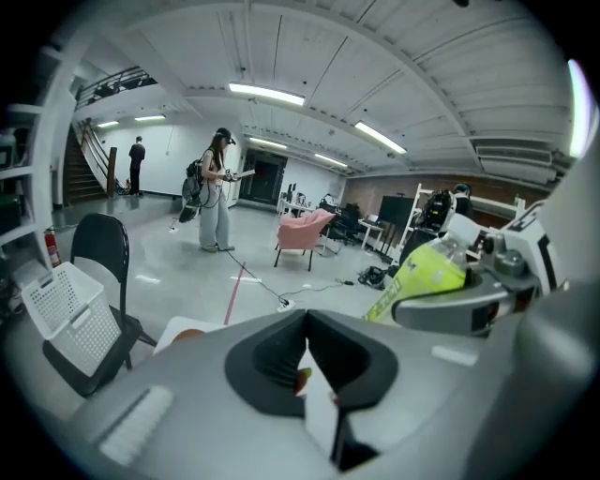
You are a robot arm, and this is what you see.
1. For this image, is the camera closer to the person at <216, 193> or not, when compared with the spot at <195, 131>? Write 1 for yes and 0 for no.
1
2. In three-dimensional space, how far apart are the spot at <357, 316> and the spot at <211, 221>? Round it. Don't use digits.
two hundred centimetres
3. I need to know which of the spot at <357, 316> and the spot at <325, 181> is farther from the camera.
the spot at <325, 181>
